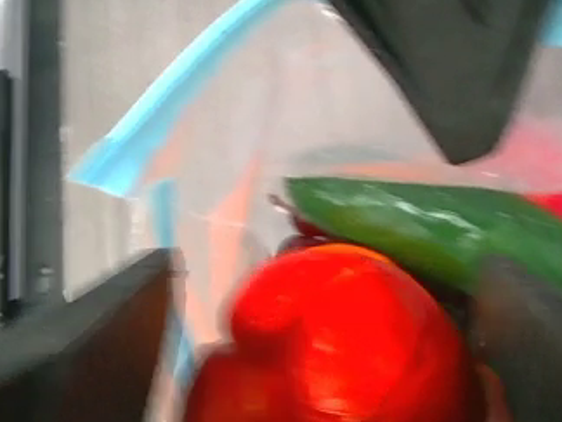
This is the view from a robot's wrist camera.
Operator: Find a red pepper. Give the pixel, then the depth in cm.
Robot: x=335, y=419, 12.0cm
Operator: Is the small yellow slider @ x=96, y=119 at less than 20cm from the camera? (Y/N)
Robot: This photo doesn't show any small yellow slider.
